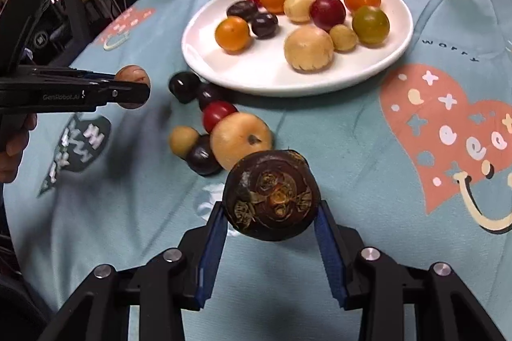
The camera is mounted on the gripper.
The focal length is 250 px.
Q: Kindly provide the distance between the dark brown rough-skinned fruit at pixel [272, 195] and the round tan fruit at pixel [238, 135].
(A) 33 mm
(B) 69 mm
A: B
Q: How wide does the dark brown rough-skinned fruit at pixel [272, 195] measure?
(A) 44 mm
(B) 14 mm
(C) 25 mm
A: A
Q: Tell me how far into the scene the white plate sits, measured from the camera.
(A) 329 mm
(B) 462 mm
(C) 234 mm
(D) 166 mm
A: C
